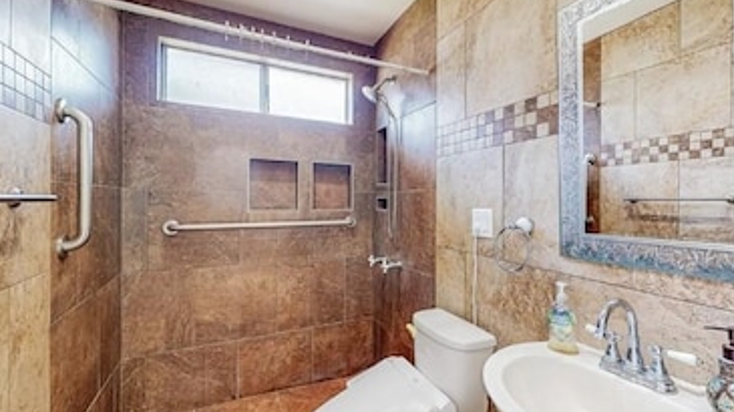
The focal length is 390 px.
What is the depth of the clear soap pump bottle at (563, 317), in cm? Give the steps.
Edges: (562, 280), (562, 354)
Physical size ≈ 21.8 cm
Size in pixels = 354 − 280 = 74 px
Distance from the camera = focal length × physical size ÷ size in pixels = 390 × 21.8 ÷ 74 = 114.9 cm
